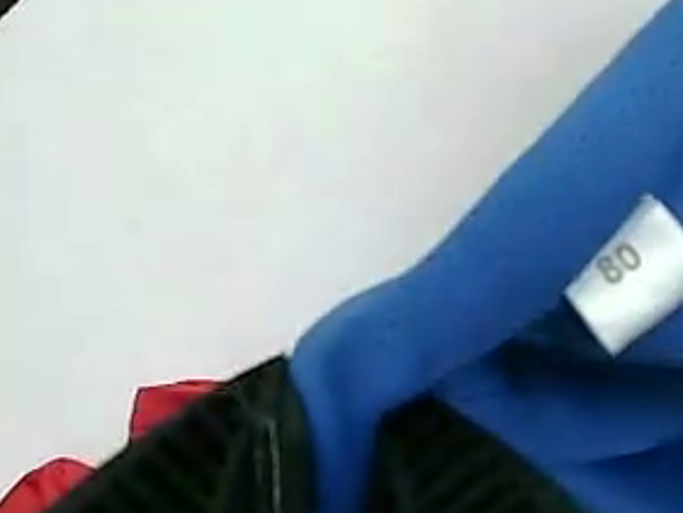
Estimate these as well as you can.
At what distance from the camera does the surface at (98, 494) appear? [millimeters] 105mm
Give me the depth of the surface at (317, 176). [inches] 16.6in
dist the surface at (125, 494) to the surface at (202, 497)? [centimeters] 0.7cm
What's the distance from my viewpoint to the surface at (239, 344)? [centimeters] 42.1cm
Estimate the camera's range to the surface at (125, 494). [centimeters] 10.6cm
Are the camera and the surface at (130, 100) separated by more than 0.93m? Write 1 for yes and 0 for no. 0
